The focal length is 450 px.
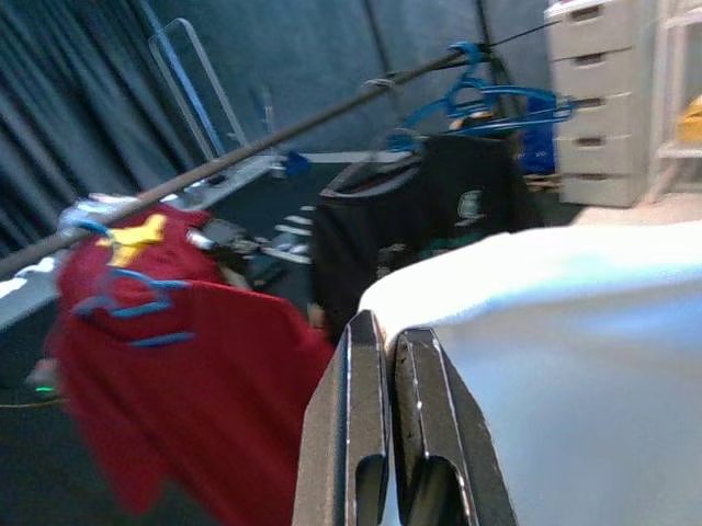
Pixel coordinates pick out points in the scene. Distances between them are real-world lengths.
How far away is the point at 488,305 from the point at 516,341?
0.01 metres

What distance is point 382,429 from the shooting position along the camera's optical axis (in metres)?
0.07

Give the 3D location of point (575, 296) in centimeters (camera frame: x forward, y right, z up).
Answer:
(10.8, 5.5, -0.9)

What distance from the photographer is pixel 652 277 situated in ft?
0.34

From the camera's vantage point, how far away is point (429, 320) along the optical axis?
0.10m

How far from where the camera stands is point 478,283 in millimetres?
100

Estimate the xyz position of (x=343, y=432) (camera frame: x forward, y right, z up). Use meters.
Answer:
(0.070, -0.001, -0.027)

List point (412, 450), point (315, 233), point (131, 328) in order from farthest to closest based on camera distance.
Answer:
point (315, 233)
point (131, 328)
point (412, 450)

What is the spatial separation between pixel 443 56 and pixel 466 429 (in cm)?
83.5

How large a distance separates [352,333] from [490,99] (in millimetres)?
812

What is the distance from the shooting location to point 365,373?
0.08 m

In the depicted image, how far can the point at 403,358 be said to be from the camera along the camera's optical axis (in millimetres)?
85

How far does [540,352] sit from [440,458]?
0.06 meters

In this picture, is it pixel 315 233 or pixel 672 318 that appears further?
pixel 315 233

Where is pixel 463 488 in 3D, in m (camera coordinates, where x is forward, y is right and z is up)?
(0.063, 0.016, -0.033)

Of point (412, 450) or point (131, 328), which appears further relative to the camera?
point (131, 328)

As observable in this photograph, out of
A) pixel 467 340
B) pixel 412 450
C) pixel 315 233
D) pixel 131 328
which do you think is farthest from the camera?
pixel 315 233

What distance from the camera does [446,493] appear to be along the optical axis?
6.4cm

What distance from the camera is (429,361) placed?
0.268ft

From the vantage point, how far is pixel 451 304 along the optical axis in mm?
97

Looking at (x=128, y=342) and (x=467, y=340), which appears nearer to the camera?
(x=467, y=340)

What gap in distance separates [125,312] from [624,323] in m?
0.52
